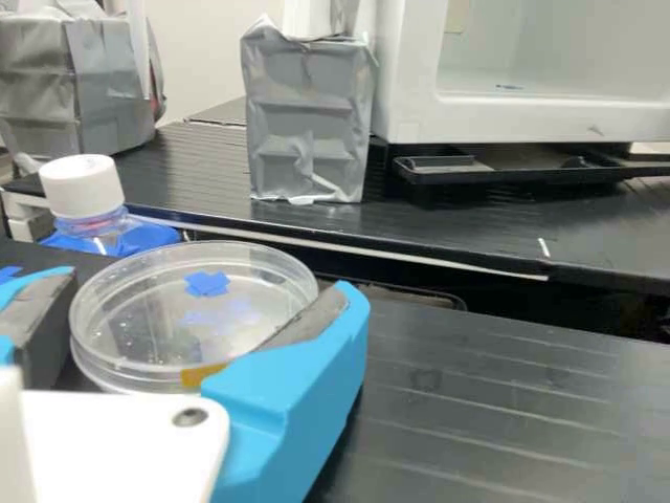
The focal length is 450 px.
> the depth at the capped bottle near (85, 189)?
I'd estimate 0.260 m.
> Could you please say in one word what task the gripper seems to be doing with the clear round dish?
Grasping
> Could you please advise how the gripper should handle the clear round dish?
Grip gently and keep it level
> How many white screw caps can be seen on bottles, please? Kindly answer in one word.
One
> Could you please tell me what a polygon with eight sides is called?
It is called an octagon
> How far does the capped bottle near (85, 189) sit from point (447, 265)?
They're about 0.220 m apart.
